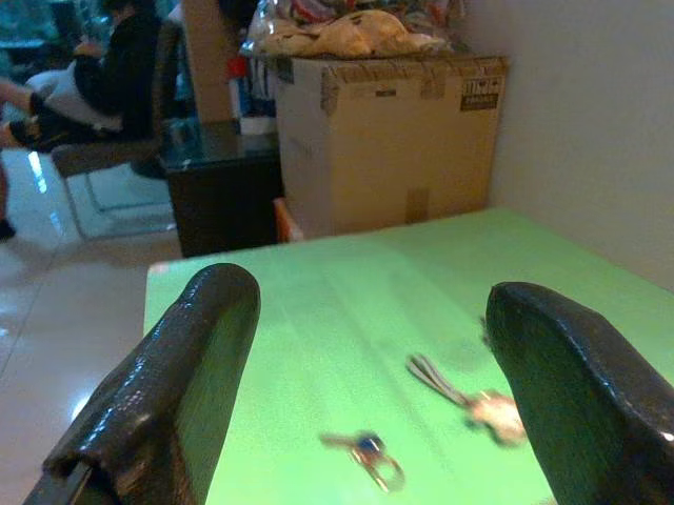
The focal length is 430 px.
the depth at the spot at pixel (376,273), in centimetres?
57.8 centimetres

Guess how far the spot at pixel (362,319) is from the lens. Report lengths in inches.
19.1 inches

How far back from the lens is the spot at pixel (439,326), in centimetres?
47.3 centimetres

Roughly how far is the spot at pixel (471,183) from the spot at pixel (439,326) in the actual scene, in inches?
15.6 inches

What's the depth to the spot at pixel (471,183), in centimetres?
78.5 centimetres

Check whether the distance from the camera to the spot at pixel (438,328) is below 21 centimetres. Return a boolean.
false

